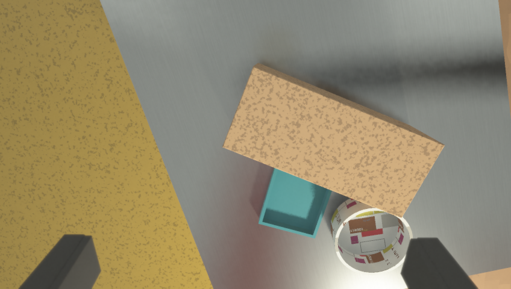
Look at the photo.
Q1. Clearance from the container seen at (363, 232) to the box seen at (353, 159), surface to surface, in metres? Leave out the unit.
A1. 0.014

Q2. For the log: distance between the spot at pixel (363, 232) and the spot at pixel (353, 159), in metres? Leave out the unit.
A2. 0.164

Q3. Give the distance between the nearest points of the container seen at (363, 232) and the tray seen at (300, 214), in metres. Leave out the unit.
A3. 0.016

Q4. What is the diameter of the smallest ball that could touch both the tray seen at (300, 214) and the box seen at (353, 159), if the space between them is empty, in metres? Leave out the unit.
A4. 0.010

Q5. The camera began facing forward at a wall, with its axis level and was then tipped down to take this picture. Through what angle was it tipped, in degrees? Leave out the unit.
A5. 74

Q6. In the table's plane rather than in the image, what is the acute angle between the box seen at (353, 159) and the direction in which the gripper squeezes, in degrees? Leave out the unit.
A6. 21

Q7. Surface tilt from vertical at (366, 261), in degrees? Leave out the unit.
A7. 1

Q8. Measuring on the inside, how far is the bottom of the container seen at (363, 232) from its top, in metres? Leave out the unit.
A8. 0.037

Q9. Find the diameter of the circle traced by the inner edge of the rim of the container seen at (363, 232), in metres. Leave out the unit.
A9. 0.088

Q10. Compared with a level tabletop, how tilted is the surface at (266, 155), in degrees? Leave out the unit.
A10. 0

